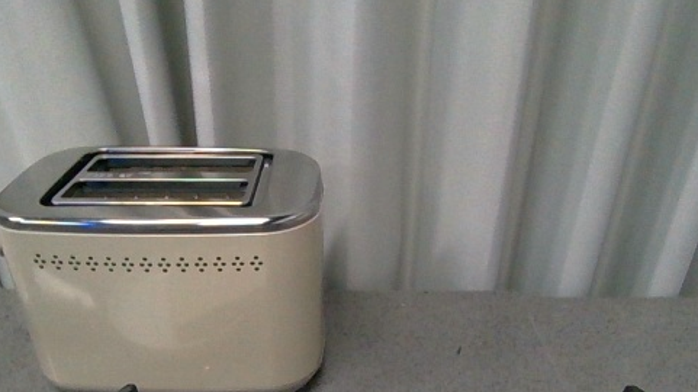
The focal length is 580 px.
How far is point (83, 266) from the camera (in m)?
0.425
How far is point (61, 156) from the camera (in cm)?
51.3
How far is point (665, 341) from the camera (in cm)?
58.2
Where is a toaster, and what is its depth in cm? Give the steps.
Location: (166, 264)
Opposite edges: (12, 274), (321, 271)
Apparent size = √((321 - 12)² + (274 - 271)²) = 309 px
Physical size ≈ 23.8 cm
Depth = focal length × physical size / apparent size = 580 × 23.8 / 309 = 44.7 cm
